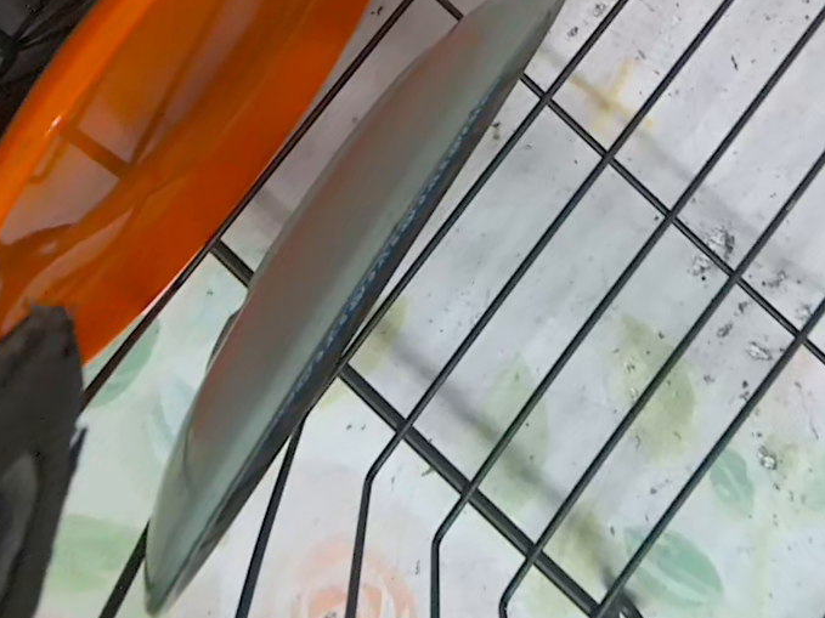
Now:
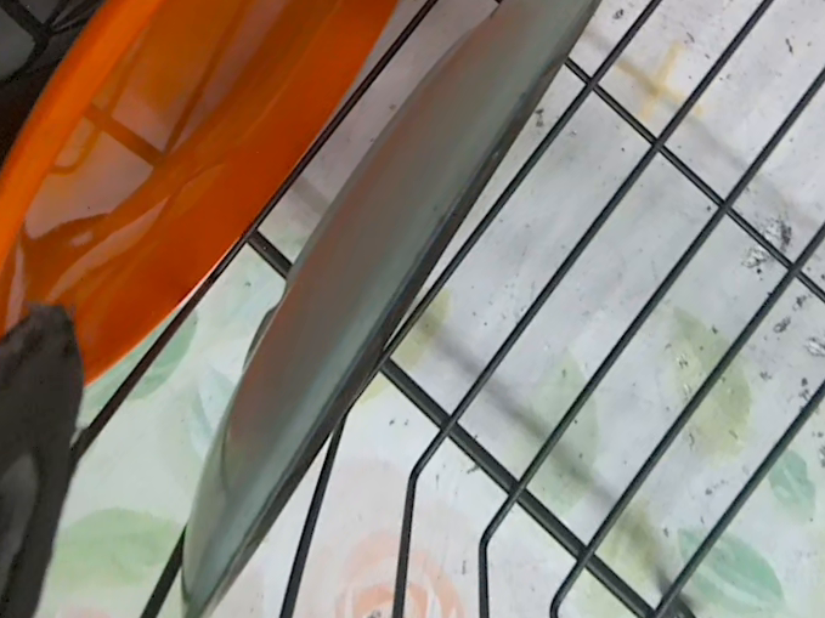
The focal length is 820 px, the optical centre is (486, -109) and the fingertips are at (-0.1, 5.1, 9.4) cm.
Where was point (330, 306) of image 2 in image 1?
[291, 311]
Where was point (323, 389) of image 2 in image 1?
[282, 389]
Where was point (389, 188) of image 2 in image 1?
[350, 198]
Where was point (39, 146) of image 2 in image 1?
[19, 155]
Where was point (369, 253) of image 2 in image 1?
[331, 260]
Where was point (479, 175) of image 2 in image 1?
[437, 185]
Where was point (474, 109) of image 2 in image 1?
[434, 122]
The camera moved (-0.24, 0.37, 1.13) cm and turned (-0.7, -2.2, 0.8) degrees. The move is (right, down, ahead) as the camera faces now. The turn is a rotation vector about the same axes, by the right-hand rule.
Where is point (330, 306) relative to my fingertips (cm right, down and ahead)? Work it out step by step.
Same point in image 1: (291, 311)
Lens distortion: small, but non-square pixels can throw off triangulation
Estimated depth ≈ 12.5 cm
Right of the camera ≈ -2.4 cm
Down from the camera ≈ 5.9 cm
Offset = (right, down, depth) − fingertips = (-2.4, 5.9, 12.5) − (-0.1, 5.1, 9.4) = (-2.3, 0.8, 3.1) cm
Between the fingers? no
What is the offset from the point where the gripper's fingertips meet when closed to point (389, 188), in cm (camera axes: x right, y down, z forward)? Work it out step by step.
Same point in image 1: (350, 198)
Lens distortion: small
Corrected for the turn = (350, 198) rotated by (0.7, 2.2, -0.8) degrees = (387, 187)
Disparity in x = 387 − 389 = -2 px, too small to triangulate
Estimated depth ≈ 13.2 cm
Right of the camera ≈ -1.6 cm
Down from the camera ≈ 4.5 cm
Offset = (right, down, depth) − fingertips = (-1.6, 4.5, 13.2) − (-0.1, 5.1, 9.4) = (-1.5, -0.6, 3.8) cm
Between the fingers? no
